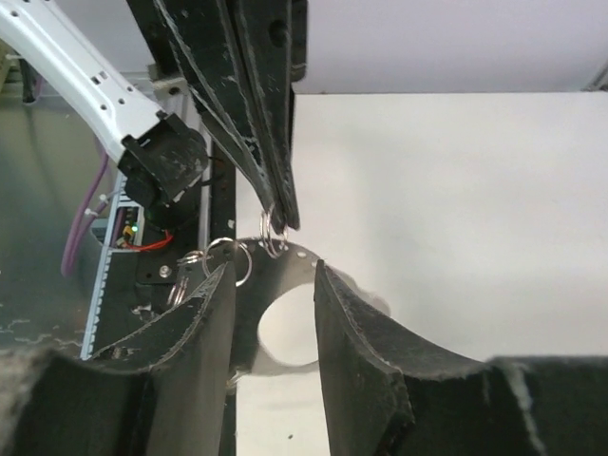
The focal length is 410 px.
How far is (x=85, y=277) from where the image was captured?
0.47 metres

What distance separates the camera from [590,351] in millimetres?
475

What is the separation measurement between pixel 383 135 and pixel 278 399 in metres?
0.42

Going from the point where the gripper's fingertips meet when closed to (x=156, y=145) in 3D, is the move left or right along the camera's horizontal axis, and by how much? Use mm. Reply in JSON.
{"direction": "left", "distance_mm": 137}

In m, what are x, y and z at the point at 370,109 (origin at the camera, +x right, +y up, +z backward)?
(0.108, 0.194, -0.680)

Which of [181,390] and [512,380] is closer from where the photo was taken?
[512,380]

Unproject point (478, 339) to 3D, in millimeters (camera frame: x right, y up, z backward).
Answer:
(195, -125, -471)

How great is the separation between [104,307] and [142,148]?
0.19m

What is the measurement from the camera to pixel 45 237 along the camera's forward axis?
0.49m

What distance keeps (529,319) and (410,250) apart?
15.4 centimetres

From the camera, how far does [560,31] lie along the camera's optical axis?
71.1 centimetres

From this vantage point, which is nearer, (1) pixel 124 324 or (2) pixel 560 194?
(1) pixel 124 324

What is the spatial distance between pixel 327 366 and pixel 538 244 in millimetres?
534

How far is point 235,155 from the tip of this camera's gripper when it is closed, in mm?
77

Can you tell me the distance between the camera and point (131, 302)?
45.2 cm

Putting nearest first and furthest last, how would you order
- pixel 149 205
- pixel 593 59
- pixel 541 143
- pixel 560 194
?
pixel 149 205
pixel 560 194
pixel 541 143
pixel 593 59

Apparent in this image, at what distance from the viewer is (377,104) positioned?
0.69 metres

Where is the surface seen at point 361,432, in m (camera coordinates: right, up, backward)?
(0.010, -0.035, -0.070)

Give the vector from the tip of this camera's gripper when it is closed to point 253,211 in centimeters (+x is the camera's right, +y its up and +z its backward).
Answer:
(-5.8, 3.9, -39.7)

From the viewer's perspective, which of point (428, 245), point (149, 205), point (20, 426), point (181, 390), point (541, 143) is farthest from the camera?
point (541, 143)

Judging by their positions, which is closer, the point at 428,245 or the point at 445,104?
the point at 428,245

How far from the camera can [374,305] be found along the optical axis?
0.49 m

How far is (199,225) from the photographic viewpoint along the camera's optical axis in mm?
521

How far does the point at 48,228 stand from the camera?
499 mm

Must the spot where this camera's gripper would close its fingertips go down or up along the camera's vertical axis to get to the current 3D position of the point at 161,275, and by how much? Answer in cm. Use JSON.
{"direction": "down", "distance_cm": 3.8}

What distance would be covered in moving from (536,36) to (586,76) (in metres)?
0.16

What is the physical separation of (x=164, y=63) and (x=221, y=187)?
0.38 metres
